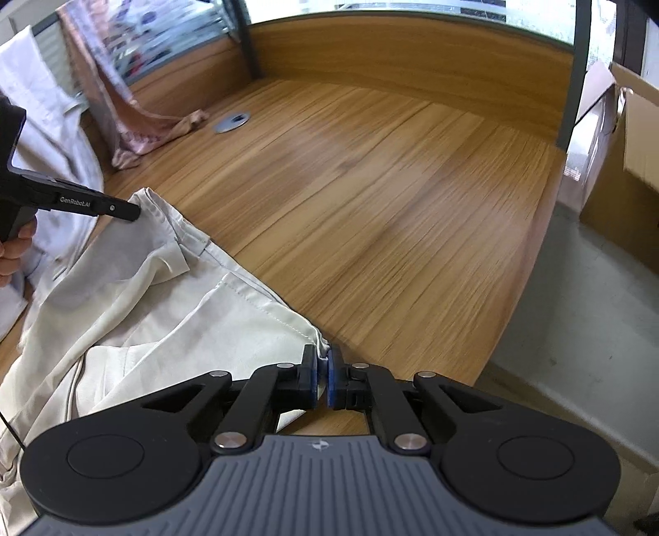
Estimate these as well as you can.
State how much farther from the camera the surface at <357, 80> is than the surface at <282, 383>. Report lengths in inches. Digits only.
12.2
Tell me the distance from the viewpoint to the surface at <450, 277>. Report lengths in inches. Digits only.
8.2
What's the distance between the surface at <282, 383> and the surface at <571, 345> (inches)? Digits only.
26.3
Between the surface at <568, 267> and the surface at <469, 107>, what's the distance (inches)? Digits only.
12.1
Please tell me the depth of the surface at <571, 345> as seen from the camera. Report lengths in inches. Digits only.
19.5
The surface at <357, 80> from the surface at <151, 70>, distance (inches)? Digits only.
14.6
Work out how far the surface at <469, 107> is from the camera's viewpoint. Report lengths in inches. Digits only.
12.5
